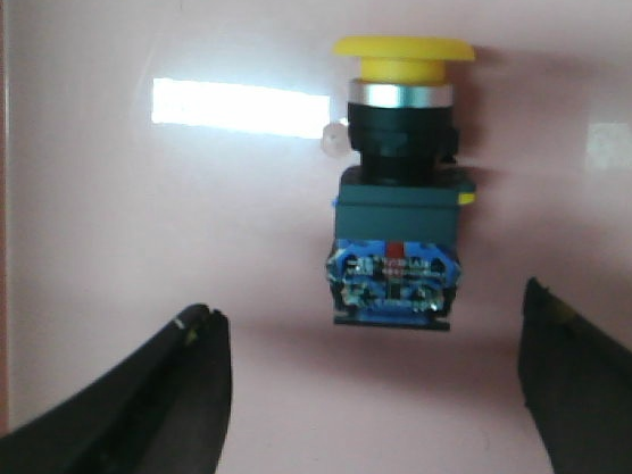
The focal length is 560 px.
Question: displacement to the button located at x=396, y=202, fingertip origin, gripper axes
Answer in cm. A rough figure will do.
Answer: That's 1 centimeter right, 2 centimeters up and 4 centimeters forward.

